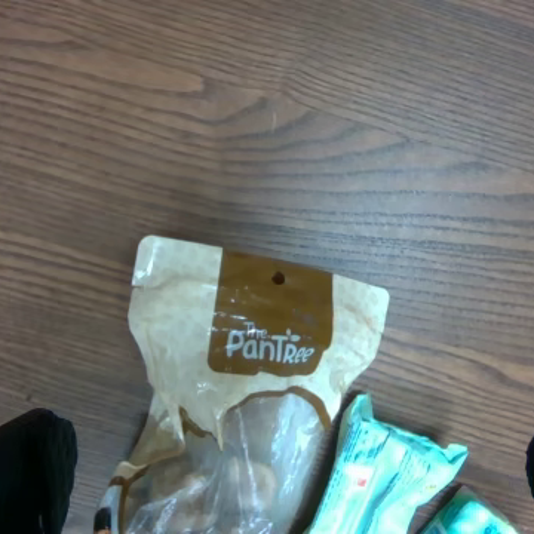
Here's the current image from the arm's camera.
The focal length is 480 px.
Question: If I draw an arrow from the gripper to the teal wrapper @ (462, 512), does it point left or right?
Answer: right

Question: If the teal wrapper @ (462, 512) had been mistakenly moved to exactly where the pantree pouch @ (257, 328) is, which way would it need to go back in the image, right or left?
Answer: right

